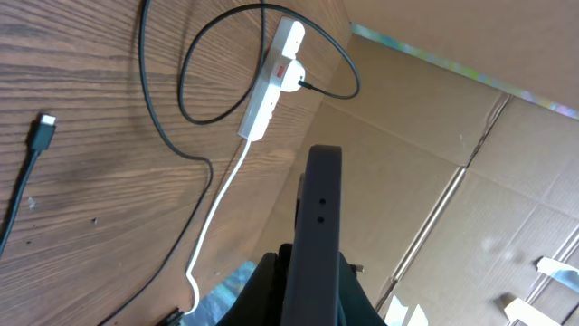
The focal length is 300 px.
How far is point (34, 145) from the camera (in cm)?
21.6
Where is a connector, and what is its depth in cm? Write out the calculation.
Pixel: (42, 129)
Edge pixels: (38, 149), (46, 114)
Size in the image = √((46 - 38)² + (149 - 114)²) = 36 px
Real size ≈ 2.8 cm
Distance from the camera = focal length · real size / size in the image = 300 · 2.8 / 36 = 23.3 cm
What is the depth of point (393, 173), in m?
0.85
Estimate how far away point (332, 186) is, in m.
0.09
